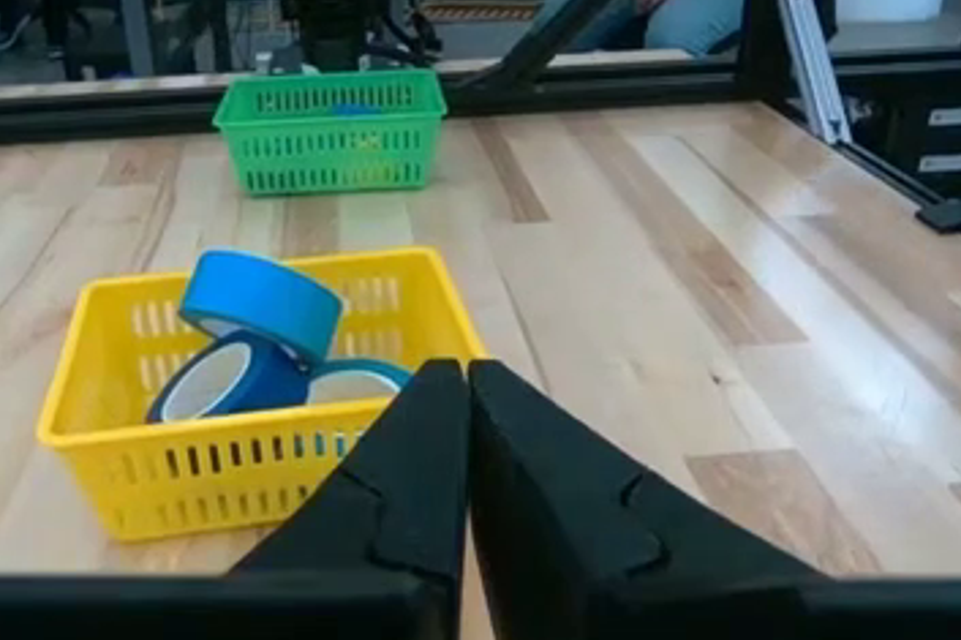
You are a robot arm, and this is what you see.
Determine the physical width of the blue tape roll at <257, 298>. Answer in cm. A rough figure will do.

3 centimetres.

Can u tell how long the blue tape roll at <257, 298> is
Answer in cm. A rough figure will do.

6 centimetres.

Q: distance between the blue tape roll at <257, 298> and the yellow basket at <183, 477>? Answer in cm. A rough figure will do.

7 centimetres.

